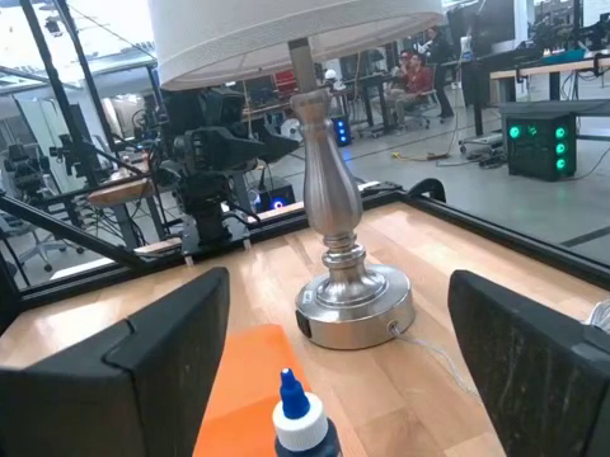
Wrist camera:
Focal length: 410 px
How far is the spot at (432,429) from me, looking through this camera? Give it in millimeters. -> 297 mm
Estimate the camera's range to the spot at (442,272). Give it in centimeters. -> 51.2 cm
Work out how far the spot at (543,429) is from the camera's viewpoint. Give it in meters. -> 0.073 m
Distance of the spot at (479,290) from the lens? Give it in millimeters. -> 93 mm
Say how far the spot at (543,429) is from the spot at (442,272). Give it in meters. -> 0.458 m
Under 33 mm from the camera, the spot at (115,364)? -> no
